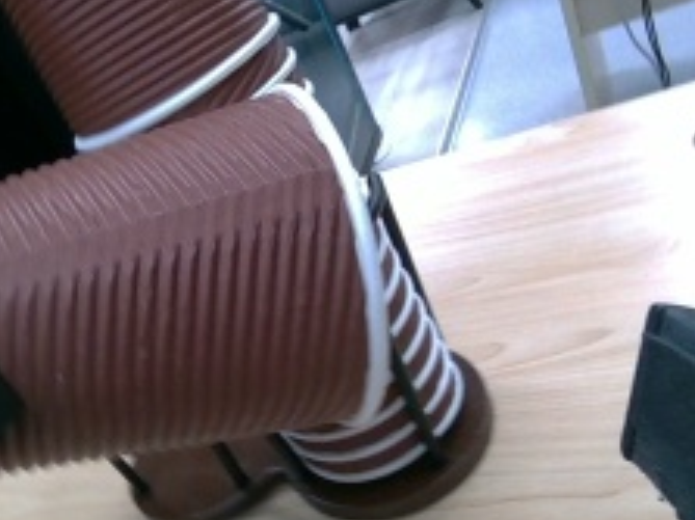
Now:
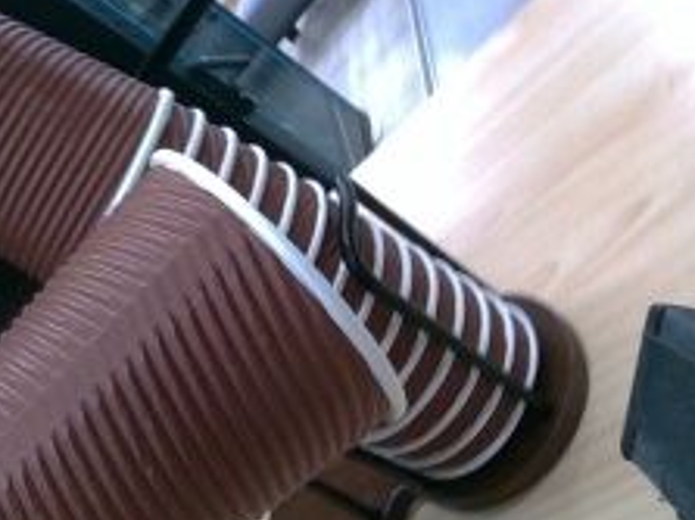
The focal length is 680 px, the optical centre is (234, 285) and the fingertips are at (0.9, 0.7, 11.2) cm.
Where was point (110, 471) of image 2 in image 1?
[108, 336]
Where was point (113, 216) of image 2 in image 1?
[213, 115]
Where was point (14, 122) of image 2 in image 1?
out of view
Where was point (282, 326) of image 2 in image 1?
[323, 297]
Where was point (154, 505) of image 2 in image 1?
[126, 385]
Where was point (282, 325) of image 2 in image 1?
[323, 296]
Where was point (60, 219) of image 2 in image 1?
[129, 80]
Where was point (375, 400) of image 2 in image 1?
[354, 398]
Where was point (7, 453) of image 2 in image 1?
[25, 268]
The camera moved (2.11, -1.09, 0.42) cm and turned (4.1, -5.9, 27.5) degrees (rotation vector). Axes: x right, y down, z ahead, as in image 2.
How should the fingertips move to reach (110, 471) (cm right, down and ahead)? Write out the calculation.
Same point in image 1: (108, 336)
Lens distortion: small
Without the rotation = (108, 336) rotated by (-4.1, 5.9, -27.5) degrees = (225, 419)
Parallax in x = 225 − 110 = 115 px
Pixels from centre = 225 − 234 = -9 px
Depth = (focal length × move right − pixels from centre × move ahead) / parallax = (680 × 2.11 − (-9) × 0.42) / 115 = (1434.8 − (-3.78)) / 115 = 1438.58 / 115 = 12.5 cm
Right of the camera = (x − centre x) × depth / focal length = (110 − 234) × 12.5 / 680 = -2.3 cm
Down from the camera = (y − centre y) × depth / focal length = (471 − 285) × 12.5 / 680 = 3.4 cm
From the fingertips = (right, down, depth) − fingertips = (-2.3, 3.4, 12.5) − (0.9, 0.7, 11.2) = (-3.2, 2.7, 1.3) cm
If I closed now, would that point be between the fingertips? no
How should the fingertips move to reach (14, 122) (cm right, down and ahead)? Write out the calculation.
Same point in image 1: out of view, so can't triangulate
Depth by eye ≈ 21.3 cm
Right of the camera = (x − centre x) × depth / focal length = (14 − 234) × 21.3 / 680 = -6.9 cm
Down from the camera = (y − centre y) × depth / focal length = (122 − 285) × 21.3 / 680 = -5.1 cm
From the fingertips = (right, down, depth) − fingertips = (-6.9, -5.1, 21.3) − (0.9, 0.7, 11.2) = (-7.8, -5.8, 10.1) cm
If I closed now, would that point be between the fingertips? no
